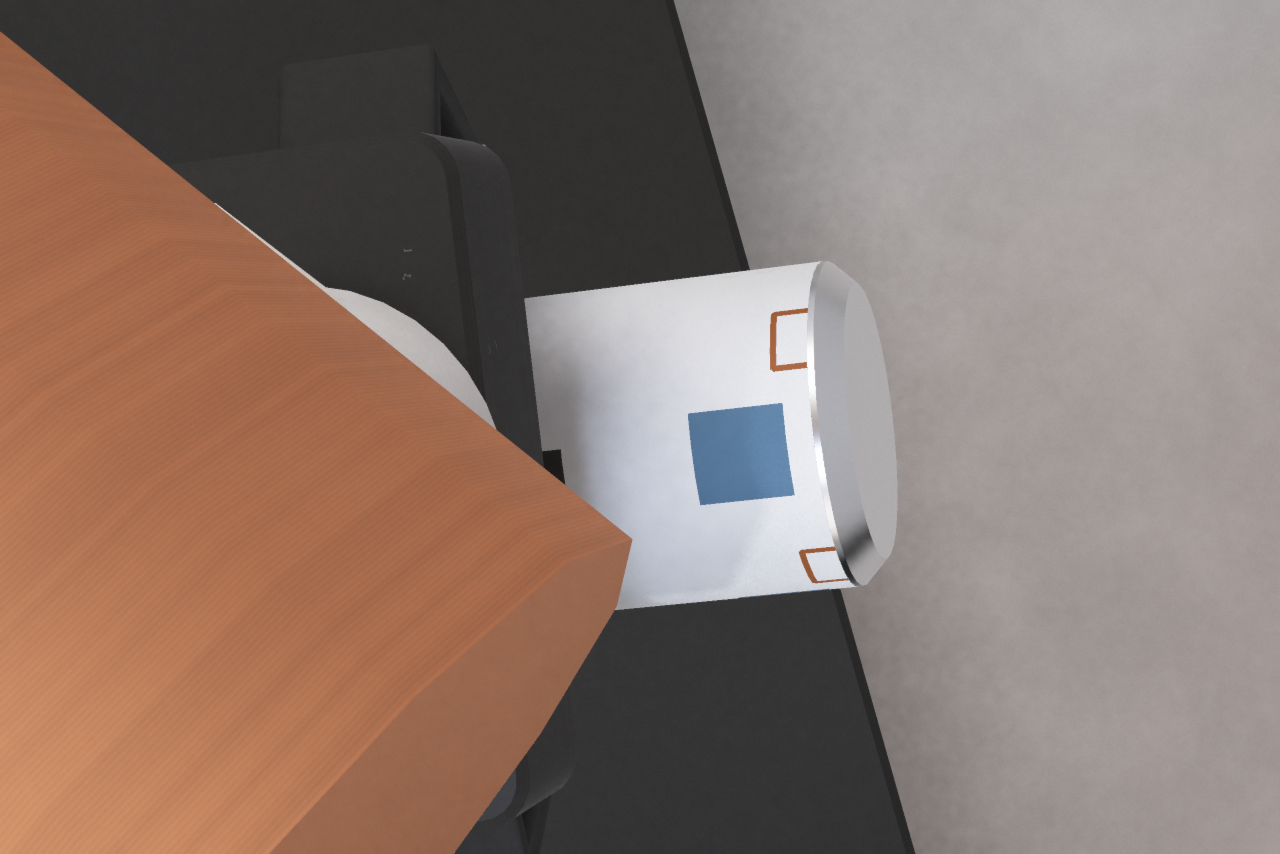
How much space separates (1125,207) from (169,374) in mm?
1167

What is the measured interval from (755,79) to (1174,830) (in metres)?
0.406

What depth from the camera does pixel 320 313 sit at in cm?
25.1

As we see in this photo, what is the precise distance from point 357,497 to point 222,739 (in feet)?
0.085

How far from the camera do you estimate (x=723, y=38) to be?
138.2cm

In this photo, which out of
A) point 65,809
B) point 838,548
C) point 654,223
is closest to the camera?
point 65,809

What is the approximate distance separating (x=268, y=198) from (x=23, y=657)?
0.201 metres

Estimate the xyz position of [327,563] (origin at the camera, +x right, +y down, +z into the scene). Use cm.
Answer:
(-2.4, 1.0, 21.8)

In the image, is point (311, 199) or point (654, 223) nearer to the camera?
point (311, 199)

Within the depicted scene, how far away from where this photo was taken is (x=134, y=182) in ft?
0.812

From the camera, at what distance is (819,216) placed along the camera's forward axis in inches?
53.78

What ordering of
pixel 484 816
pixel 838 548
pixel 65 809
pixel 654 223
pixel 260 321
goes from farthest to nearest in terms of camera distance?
pixel 654 223 > pixel 838 548 > pixel 484 816 > pixel 260 321 > pixel 65 809

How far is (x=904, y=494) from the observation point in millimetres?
1344

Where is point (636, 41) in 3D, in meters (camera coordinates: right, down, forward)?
(-0.001, -0.088, 0.654)

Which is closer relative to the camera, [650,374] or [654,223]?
[650,374]

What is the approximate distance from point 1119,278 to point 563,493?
112.7cm

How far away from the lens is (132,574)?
0.211 meters

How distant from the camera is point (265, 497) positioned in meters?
0.220

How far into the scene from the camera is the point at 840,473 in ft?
1.449

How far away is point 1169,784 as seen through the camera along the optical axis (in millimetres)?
1316

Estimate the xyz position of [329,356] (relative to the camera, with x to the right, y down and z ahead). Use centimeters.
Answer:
(-2.6, -0.6, 23.9)

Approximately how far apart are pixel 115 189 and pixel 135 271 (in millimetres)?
12
